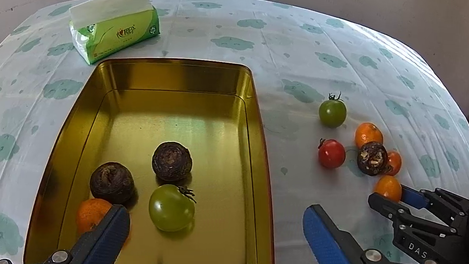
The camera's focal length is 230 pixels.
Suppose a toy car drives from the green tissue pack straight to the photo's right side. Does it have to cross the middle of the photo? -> yes
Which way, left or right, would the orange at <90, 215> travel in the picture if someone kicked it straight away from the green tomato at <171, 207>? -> left
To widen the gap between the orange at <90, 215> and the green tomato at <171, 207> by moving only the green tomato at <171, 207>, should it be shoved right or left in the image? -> right
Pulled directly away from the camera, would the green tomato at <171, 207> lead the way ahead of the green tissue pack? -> no
